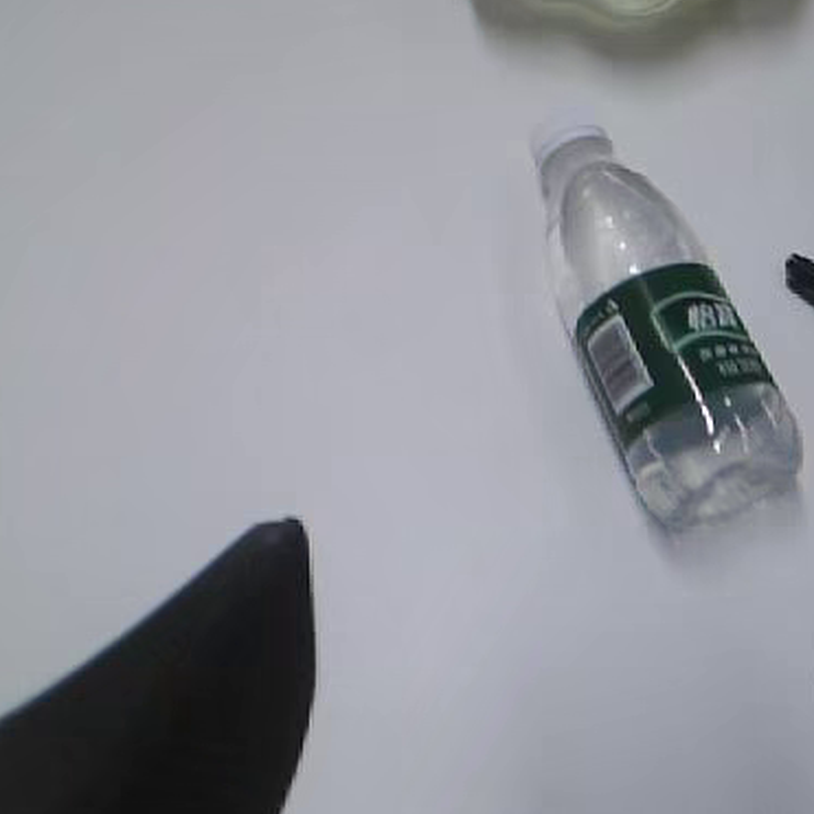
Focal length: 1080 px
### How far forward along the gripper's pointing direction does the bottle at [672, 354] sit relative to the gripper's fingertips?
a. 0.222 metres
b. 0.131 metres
a.

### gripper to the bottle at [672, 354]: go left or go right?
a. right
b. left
a.

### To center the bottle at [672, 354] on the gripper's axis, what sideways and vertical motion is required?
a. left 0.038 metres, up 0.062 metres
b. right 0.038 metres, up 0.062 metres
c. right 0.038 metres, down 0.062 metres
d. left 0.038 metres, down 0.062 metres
c.

